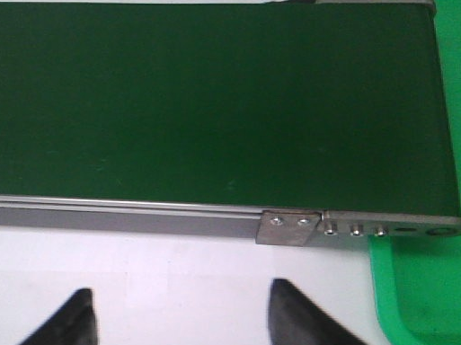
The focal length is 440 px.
Operator: Along the tool's pointing axis, how far past the tip is the green tray at (421, 275)? Tell me briefly.
Robot: 17.0 cm from the fingertips.
Operator: Whether the green tray at (421, 275) is to the gripper's right. Return a boolean.
Robot: true
